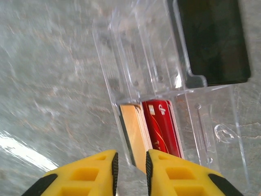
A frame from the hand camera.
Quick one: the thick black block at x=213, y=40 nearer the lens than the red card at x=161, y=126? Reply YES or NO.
YES.
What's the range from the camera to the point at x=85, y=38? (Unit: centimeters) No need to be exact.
21cm.
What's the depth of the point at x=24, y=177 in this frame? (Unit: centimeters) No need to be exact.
21cm.
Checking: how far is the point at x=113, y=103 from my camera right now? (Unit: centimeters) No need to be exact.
22cm.
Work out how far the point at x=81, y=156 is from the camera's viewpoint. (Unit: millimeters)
218mm.
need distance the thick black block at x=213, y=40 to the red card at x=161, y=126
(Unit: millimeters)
94mm.
